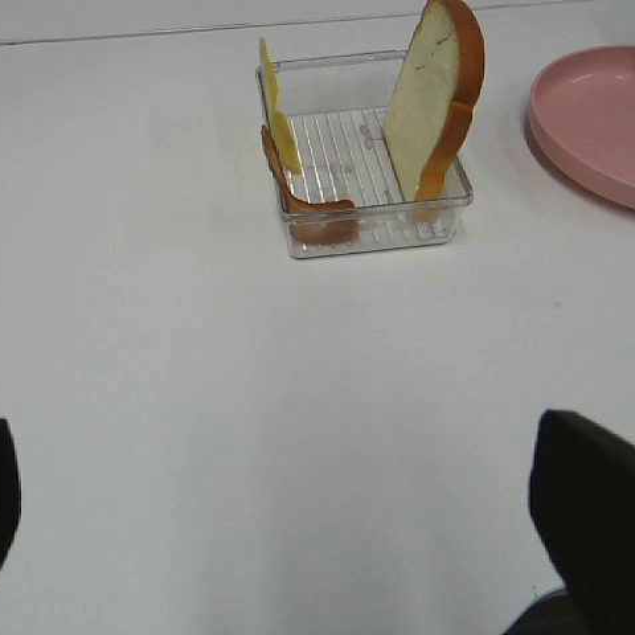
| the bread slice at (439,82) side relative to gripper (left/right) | Right. |
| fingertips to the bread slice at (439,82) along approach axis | 14 in. |
